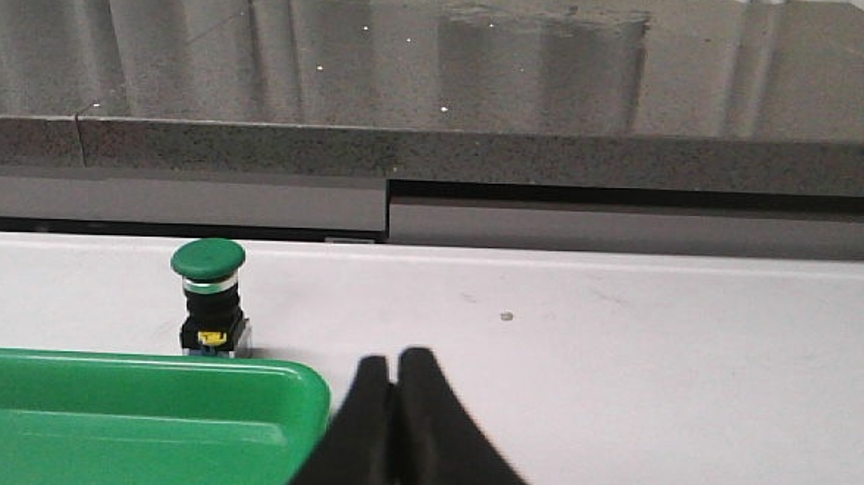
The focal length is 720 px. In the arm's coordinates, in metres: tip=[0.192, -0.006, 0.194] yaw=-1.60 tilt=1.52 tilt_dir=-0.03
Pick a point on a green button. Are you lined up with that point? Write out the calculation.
Green button: pixel (206, 259)
Where the gripper would land, going straight down: below the picture
Gap right in the picture ≈ -0.100 m
Gap up in the picture ≈ 0.244 m
Picture right, in the arm's axes = (cos(yaw), sin(yaw)) = (cos(-1.60), sin(-1.60)) = (-0.029, -1.000)
Picture up, in the arm's axes = (-sin(yaw), cos(yaw)) = (1.000, -0.029)
Move = gap right * picture right + gap up * picture up = -0.100 * (-0.029, -1.000) + 0.244 * (1.000, -0.029) = (0.247, 0.093) m
New position = tip + move = (0.192, -0.006) + (0.247, 0.093) = (0.439, 0.087) m
Distance to move = sqrt(0.247^2 + 0.093^2) = 0.264 m
Lined up (within 0.02 m)? 0.264 >= 0.02, so no
